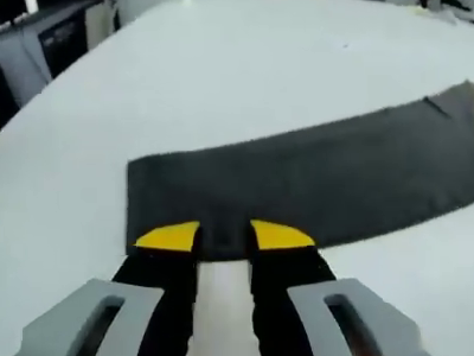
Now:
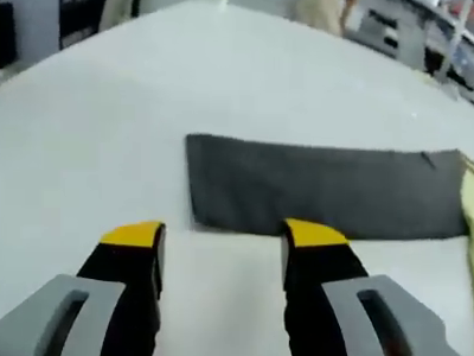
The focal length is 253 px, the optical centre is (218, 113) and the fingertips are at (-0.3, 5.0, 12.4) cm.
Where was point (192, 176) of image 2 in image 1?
[130, 213]
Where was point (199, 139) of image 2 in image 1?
[144, 163]
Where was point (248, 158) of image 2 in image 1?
[196, 171]
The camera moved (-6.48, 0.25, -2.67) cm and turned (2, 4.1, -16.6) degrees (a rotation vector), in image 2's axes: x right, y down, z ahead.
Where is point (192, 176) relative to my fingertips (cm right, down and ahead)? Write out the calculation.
In image 1: (130, 213)
Lens distortion: large, but it has little effect on this depth
With the camera's turn undone = (130, 213) rotated by (-2, -4.1, 16.6) degrees = (80, 193)
Parallax in x = 80 - 192 = -112 px
Pixels from centre = 80 - 218 = -138 px
Depth = (focal length · move right - pixels from centre · move ahead) / parallax = (253 · (-6.48) - (-138) · (-2.67)) / (-112) = (-1639.44 - 368.46) / (-112) = -2007.9 / (-112) = 17.9 cm
Right of the camera = (x - centre x) · depth / focal length = (192 - 218) · 17.9 / 253 = -1.8 cm
Down from the camera = (y - centre y) · depth / focal length = (176 - 113) · 17.9 / 253 = 4.5 cm
From the fingertips = (right, down, depth) - fingertips = (-1.8, 4.5, 17.9) - (-0.3, 5.0, 12.4) = (-1.5, -0.5, 5.5) cm
Is that point where the fingertips would close? no
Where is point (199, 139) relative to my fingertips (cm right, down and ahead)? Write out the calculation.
In image 1: (144, 163)
Lens distortion: small
With the camera's turn undone = (144, 163) rotated by (-2, -4.1, 16.6) degrees = (111, 147)
Parallax in x = 111 - 199 = -88 px
Pixels from centre = 111 - 218 = -107 px
Depth = (focal length · move right - pixels from centre · move ahead) / parallax = (253 · (-6.48) - (-107) · (-2.67)) / (-88) = (-1639.44 - 285.69) / (-88) = -1925.13 / (-88) = 21.9 cm
Right of the camera = (x - centre x) · depth / focal length = (199 - 218) · 21.9 / 253 = -1.6 cm
Down from the camera = (y - centre y) · depth / focal length = (139 - 113) · 21.9 / 253 = 2.3 cm
From the fingertips = (right, down, depth) - fingertips = (-1.6, 2.3, 21.9) - (-0.3, 5.0, 12.4) = (-1.3, -2.7, 9.5) cm
Is that point where the fingertips would close? no
